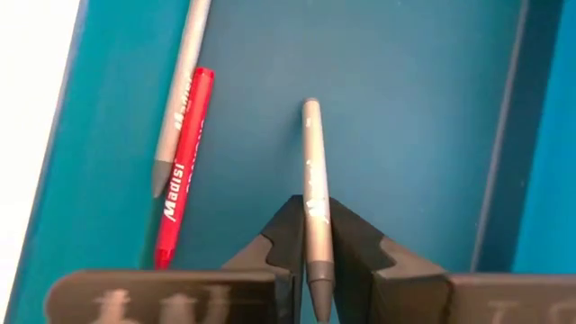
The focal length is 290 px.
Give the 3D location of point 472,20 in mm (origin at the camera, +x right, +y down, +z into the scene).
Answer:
(96, -74, 151)

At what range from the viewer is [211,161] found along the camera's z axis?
130 millimetres

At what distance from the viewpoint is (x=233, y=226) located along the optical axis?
0.133m

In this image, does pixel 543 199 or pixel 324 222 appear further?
pixel 543 199

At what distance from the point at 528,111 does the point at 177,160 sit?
0.169 metres

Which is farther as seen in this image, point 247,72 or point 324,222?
point 247,72

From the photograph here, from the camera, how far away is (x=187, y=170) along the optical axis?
12.4 cm

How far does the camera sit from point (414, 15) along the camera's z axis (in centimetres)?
14.5

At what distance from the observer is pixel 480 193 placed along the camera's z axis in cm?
15.3

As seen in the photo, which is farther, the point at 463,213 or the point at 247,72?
the point at 463,213

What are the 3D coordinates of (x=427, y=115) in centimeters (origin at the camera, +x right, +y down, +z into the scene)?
(7.1, -2.4, 14.8)

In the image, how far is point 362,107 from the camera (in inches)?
5.59

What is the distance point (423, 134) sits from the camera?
148mm

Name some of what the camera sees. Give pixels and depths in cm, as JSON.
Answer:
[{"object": "red crayon-like stick", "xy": [184, 171], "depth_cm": 12.3}, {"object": "slim grey stick", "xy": [312, 162], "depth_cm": 10.5}]

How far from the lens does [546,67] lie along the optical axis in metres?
0.142

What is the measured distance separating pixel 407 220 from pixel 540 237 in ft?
0.183

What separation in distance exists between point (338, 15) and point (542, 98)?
10.6 cm

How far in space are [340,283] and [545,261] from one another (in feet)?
0.346
